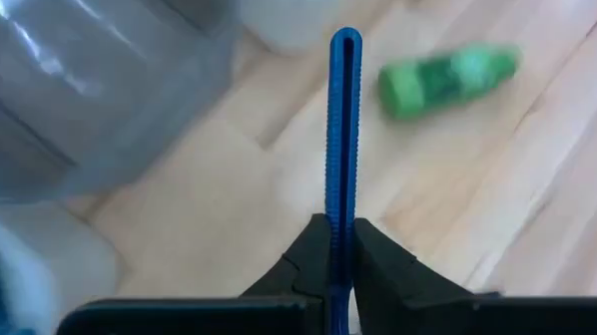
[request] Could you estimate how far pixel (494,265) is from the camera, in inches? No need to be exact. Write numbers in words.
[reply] nine inches
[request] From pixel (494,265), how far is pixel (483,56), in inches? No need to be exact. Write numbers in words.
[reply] six inches
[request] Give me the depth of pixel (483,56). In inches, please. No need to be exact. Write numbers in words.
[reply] nine inches
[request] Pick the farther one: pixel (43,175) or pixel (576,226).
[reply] pixel (576,226)
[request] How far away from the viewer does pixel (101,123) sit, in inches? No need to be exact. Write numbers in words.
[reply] eight inches
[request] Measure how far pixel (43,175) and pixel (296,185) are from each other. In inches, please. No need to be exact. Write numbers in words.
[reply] six inches
